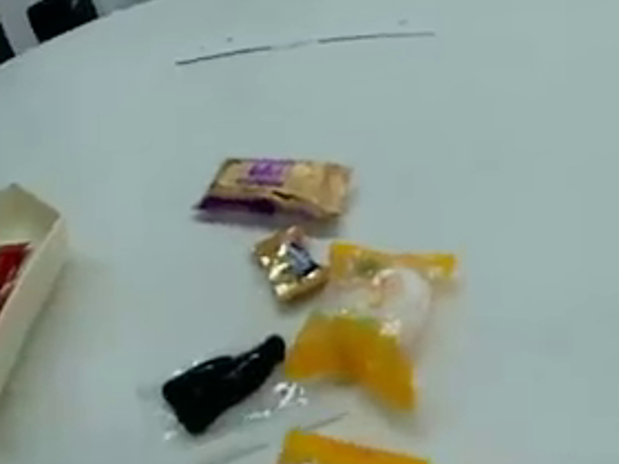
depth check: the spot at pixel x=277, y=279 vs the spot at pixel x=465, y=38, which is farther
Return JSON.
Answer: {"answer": "spot at pixel x=465, y=38"}
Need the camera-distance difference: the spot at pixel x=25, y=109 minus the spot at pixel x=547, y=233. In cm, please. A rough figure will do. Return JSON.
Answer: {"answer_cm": 42}
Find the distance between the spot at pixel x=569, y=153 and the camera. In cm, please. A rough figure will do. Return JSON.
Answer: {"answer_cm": 23}
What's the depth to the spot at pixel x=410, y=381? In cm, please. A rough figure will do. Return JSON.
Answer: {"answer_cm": 14}
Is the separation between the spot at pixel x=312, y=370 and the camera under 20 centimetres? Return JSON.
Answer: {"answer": true}
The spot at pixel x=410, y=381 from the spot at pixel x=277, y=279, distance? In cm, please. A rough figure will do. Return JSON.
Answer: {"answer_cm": 8}
